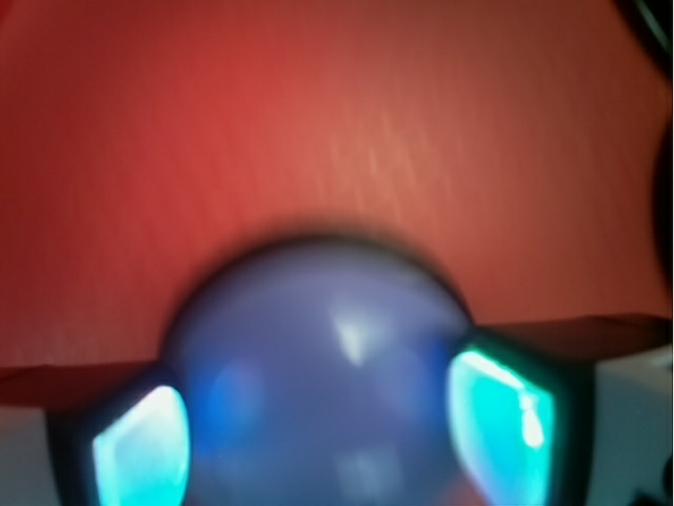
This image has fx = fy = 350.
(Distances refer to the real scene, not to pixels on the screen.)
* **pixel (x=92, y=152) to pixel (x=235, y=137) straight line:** 4.3 centimeters
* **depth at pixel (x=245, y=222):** 10.3 centimeters
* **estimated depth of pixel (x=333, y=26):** 10.1 centimeters
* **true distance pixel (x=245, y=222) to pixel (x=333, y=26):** 6.4 centimeters
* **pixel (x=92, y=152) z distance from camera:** 9.9 centimeters
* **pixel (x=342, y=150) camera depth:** 10.3 centimeters
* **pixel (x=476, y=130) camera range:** 10.5 centimeters
